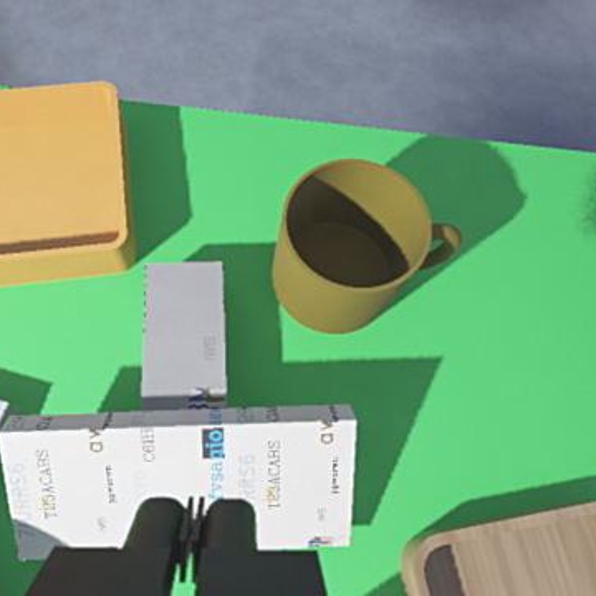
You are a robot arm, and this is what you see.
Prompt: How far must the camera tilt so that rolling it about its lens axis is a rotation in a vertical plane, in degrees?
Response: 69°

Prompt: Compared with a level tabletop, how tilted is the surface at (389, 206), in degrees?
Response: 90°

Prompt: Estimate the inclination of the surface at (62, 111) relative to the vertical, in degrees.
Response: 0°

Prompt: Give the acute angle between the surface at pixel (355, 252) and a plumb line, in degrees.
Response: 90°

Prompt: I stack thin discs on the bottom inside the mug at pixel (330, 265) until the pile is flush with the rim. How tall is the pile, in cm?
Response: 7.0 cm

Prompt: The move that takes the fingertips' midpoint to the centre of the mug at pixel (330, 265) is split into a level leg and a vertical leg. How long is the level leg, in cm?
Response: 16.1 cm

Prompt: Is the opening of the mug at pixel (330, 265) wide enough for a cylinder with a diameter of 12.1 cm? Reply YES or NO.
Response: NO

